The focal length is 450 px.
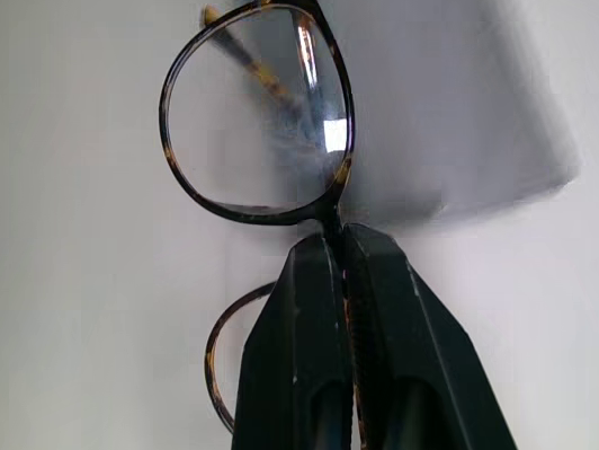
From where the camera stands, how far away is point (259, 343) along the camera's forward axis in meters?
0.067

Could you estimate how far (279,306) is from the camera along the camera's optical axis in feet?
0.231

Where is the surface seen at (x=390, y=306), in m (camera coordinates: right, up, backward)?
(0.014, -0.012, -0.068)

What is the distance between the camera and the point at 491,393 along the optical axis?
0.063 metres

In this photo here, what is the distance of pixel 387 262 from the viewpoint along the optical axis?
7.7cm

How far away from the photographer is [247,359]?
0.216 ft

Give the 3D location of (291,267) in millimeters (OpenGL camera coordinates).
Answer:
(-1, -7, -77)

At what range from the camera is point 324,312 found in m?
0.067

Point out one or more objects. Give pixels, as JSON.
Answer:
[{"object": "thin dark-rimmed glasses", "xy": [259, 108]}]

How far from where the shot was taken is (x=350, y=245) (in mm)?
86

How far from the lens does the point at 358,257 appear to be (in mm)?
80
